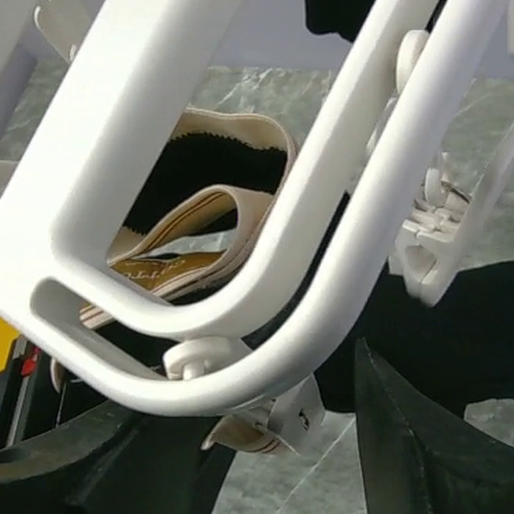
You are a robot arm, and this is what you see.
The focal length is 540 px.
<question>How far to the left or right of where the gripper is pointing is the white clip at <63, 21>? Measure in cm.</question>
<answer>6.3 centimetres left</answer>
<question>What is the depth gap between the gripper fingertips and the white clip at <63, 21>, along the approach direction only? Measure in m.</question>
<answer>~0.077 metres</answer>
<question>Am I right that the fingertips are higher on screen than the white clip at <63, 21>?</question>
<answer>no</answer>
